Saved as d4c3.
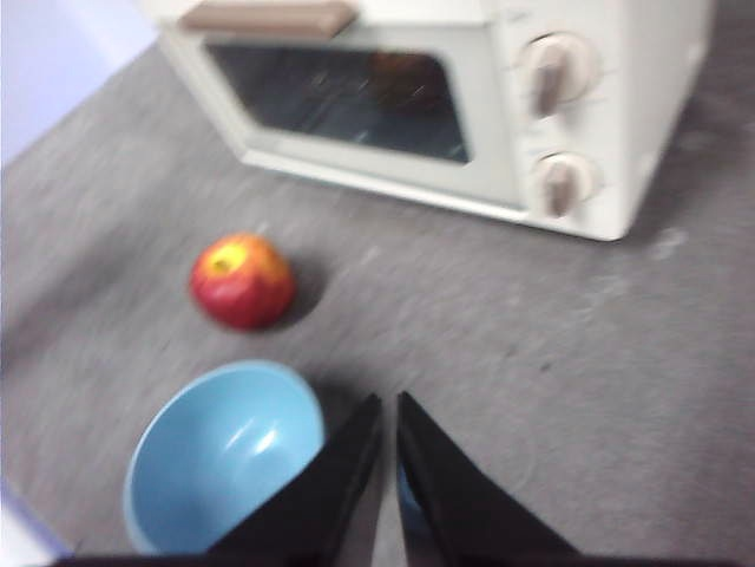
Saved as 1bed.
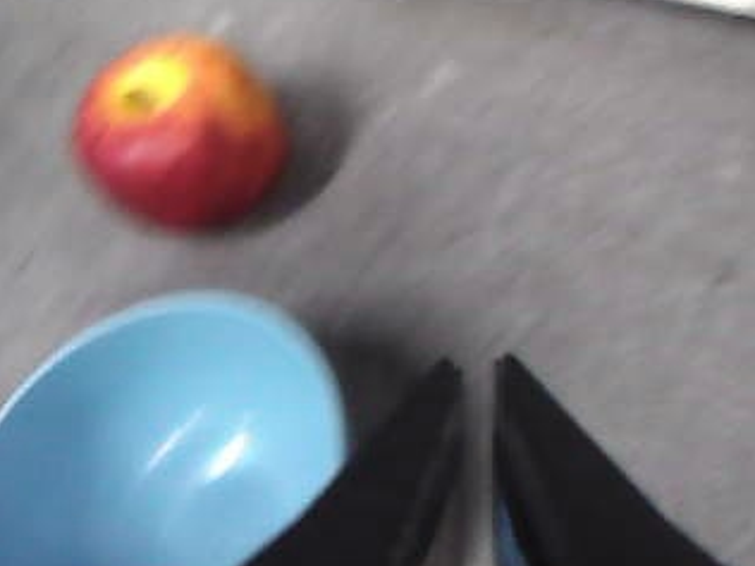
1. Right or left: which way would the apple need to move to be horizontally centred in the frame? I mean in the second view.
Right.
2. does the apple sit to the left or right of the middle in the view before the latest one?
Left.
